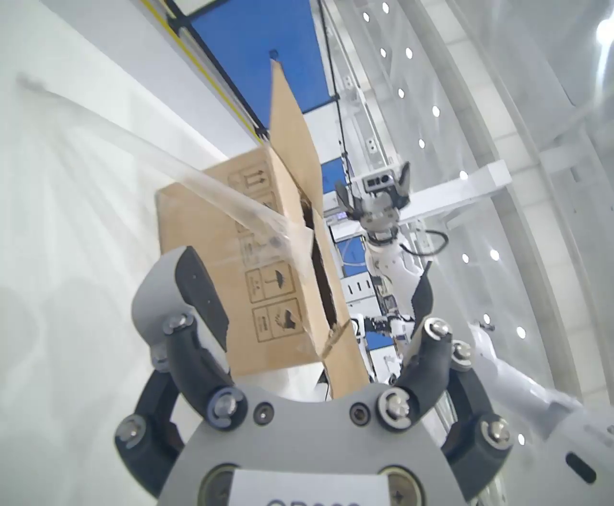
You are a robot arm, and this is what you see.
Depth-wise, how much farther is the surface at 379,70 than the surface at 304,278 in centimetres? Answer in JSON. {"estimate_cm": 626}
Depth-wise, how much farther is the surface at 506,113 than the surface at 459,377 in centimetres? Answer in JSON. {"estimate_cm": 459}
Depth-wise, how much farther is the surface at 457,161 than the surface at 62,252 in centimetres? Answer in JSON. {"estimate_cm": 559}
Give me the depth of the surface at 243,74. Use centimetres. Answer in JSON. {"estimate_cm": 213}
